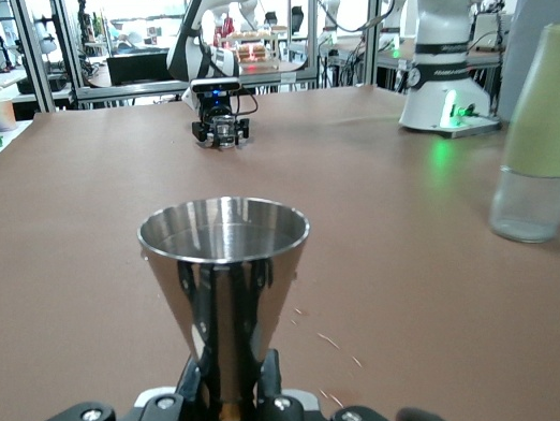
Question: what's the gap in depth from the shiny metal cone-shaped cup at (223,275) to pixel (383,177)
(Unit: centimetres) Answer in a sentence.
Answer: Depth-wise, pixel (383,177) exceeds the shiny metal cone-shaped cup at (223,275) by 63.0 centimetres.

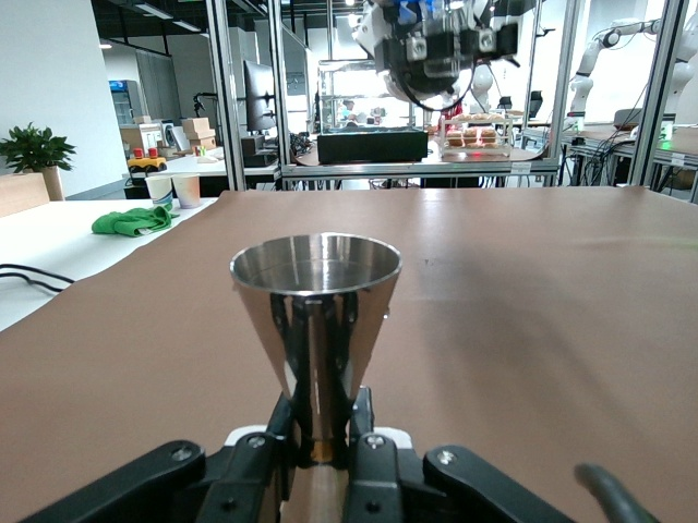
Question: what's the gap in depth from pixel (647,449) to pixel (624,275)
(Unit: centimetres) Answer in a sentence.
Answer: Depth-wise, pixel (624,275) exceeds pixel (647,449) by 29.7 centimetres.

